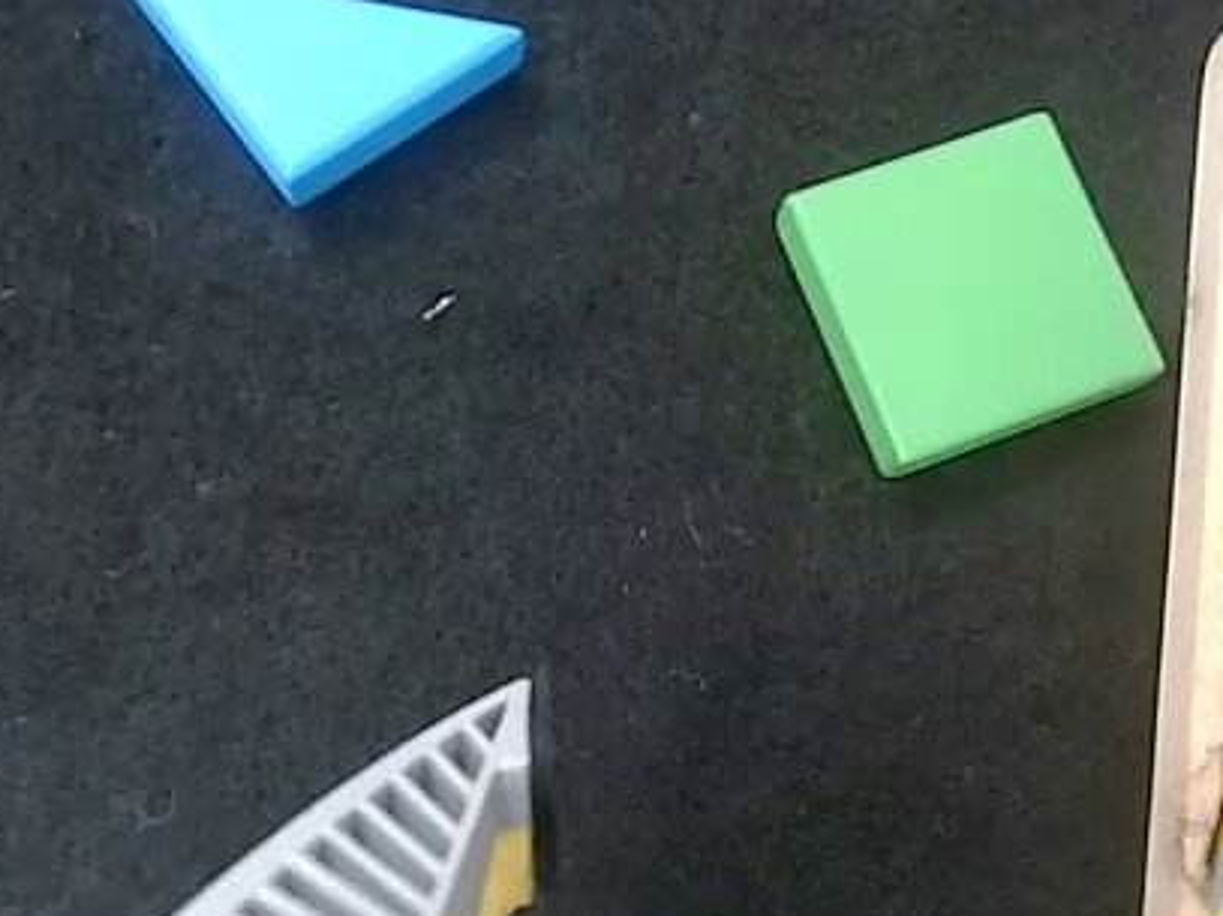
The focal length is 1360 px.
Query: Would the light-blue triangle be on the right or left hand side of a person looking over the camera's shoulder?
[A] right
[B] left
Result: [B]
Query: Sliding the light-blue triangle away from the green square? Push it left or right, as the camera sees it?
[A] left
[B] right
Result: [A]
Query: In a y-up frame laid over the photo, is the y component of the offset vector from the light-blue triangle toward the green square positive or negative?
[A] positive
[B] negative
Result: [B]
Query: If the picture stays fixed, which way must the frame move to put the green square in the centre, right or left?
[A] left
[B] right
Result: [B]
